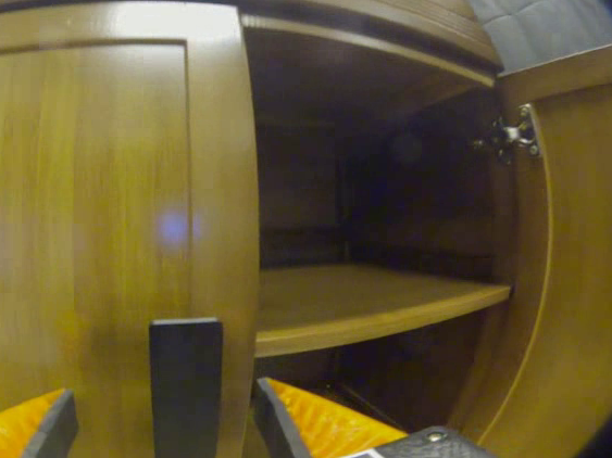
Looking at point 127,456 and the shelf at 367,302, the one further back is the shelf at 367,302.
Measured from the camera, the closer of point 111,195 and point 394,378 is point 111,195.
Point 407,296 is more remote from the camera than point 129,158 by 0.17 metres.
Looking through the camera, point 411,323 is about 0.27 metres away.
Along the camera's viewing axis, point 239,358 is 0.18 metres out.
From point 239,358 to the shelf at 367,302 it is 0.16 metres.
